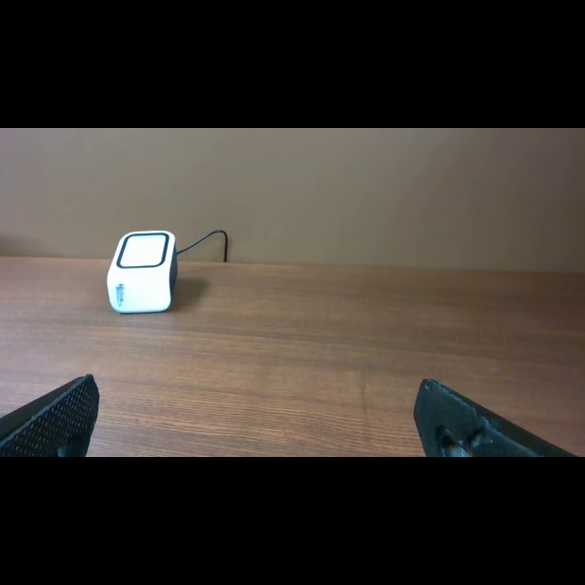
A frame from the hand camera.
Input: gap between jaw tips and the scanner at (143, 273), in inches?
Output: Around 15.9 inches, I'd say.
